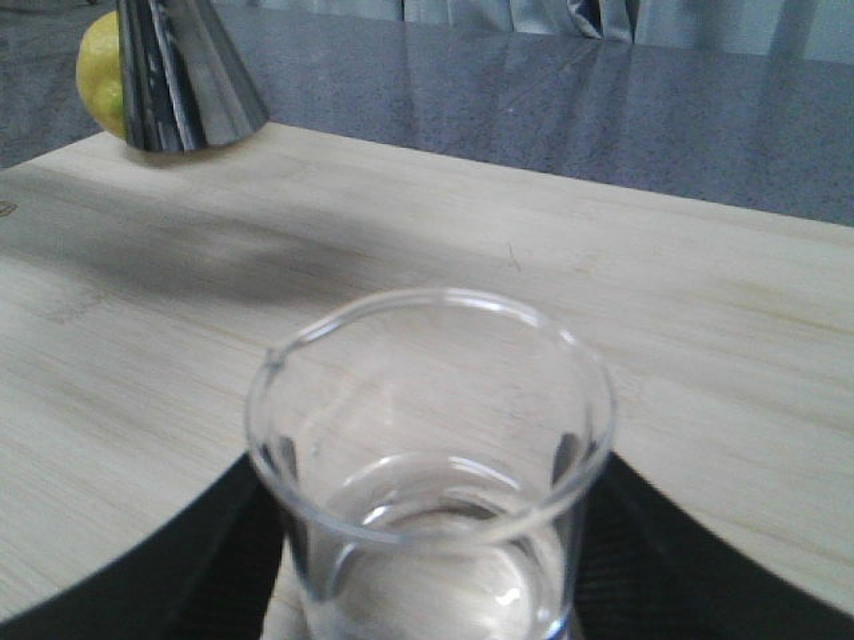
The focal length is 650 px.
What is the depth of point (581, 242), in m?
0.243
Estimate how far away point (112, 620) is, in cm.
6.5
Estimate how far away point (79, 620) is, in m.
0.065
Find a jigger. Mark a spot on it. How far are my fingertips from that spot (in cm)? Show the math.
Where the fingertips would meet: at (435, 482), depth ≈ 11.7 cm
Jigger: at (191, 94), depth ≈ 18.3 cm
Ahead = object depth − fingertip depth = 18.3 − 11.7 = 6.6 cm
Right of the fingertips ≈ -6.8 cm
Down from the fingertips ≈ -9.1 cm
Straight-line distance = √(ahead² + right² + down²) = √(6.6² + (-6.8)² + (-9.1)²) = 13.1 cm
